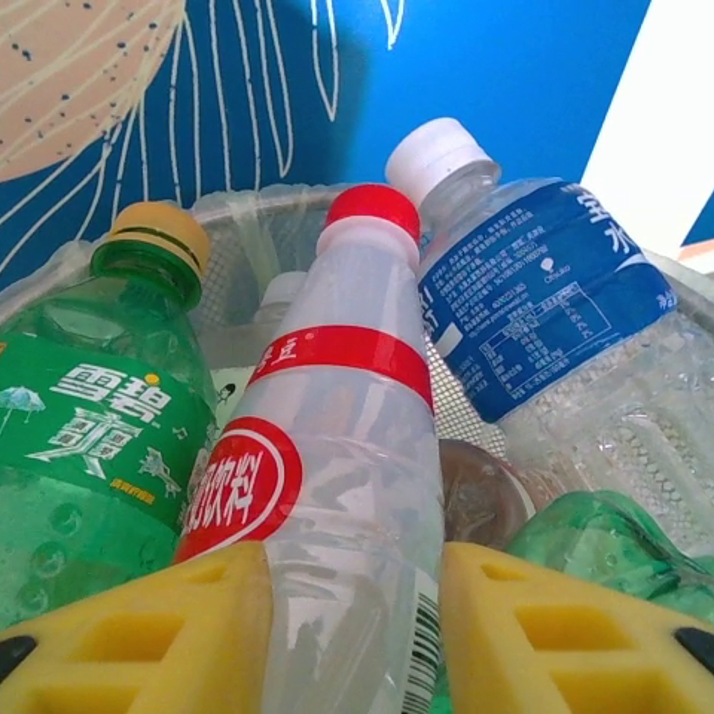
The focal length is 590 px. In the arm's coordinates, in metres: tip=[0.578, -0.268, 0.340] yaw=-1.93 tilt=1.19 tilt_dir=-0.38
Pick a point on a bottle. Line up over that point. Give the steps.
Bottle: at (322, 472)
Going straight down, the gripper lands at: (354, 574)
Error right in the image ~ -0.006 m
Error up in the image ~ 0.018 m
Image right, in the arm's axes = (cos(yaw), sin(yaw)) = (cos(-1.93), sin(-1.93)) = (-0.352, -0.936)
Image up, in the arm's axes = (-sin(yaw), cos(yaw)) = (0.936, -0.352)
Move = error right * image right + error up * image up = -0.006 * (-0.352, -0.936) + 0.018 * (0.936, -0.352) = (0.019, -0.001) m
Target = tip + move = (0.578, -0.268) + (0.019, -0.001) = (0.597, -0.269) m
Length of the move = sqrt(0.019**2 + (-0.001)**2) = 0.019 m
Lined up before moving (within 0.02 m)? 0.019 < 0.02, so yes
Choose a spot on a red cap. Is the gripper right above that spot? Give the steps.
Red cap: at (368, 200)
Going straight down, the gripper lands at: (354, 574)
Error right in the image ~ 0.005 m
Error up in the image ~ 0.114 m
Image right, in the arm's axes = (cos(yaw), sin(yaw)) = (cos(-1.93), sin(-1.93)) = (-0.352, -0.936)
Image up, in the arm's axes = (-sin(yaw), cos(yaw)) = (0.936, -0.352)
Move = error right * image right + error up * image up = 0.005 * (-0.352, -0.936) + 0.114 * (0.936, -0.352) = (0.105, -0.045) m
Target = tip + move = (0.578, -0.268) + (0.105, -0.045) = (0.683, -0.313) m
Length of the move = sqrt(0.105**2 + (-0.045)**2) = 0.114 m
Lined up (within 0.02 m)? 0.114 >= 0.02, so no
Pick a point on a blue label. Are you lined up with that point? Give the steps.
Blue label: at (546, 286)
Going straight down, the gripper lands at: (354, 574)
Error right in the image ~ 0.050 m
Error up in the image ~ 0.075 m
Image right, in the arm's axes = (cos(yaw), sin(yaw)) = (cos(-1.93), sin(-1.93)) = (-0.352, -0.936)
Image up, in the arm's axes = (-sin(yaw), cos(yaw)) = (0.936, -0.352)
Move = error right * image right + error up * image up = 0.050 * (-0.352, -0.936) + 0.075 * (0.936, -0.352) = (0.053, -0.073) m
Target = tip + move = (0.578, -0.268) + (0.053, -0.073) = (0.631, -0.341) m
Length of the move = sqrt(0.053**2 + (-0.073)**2) = 0.090 m
Lined up (within 0.02 m)? 0.090 >= 0.02, so no
